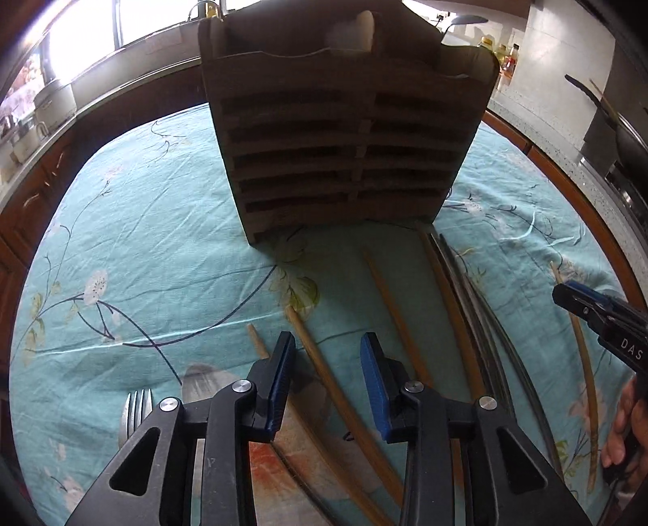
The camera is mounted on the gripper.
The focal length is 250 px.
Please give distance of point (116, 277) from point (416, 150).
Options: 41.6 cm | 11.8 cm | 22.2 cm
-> 22.2 cm
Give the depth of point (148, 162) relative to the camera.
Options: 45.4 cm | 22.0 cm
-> 22.0 cm
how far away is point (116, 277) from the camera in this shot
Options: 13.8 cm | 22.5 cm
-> 13.8 cm
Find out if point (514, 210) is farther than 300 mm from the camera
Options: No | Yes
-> No
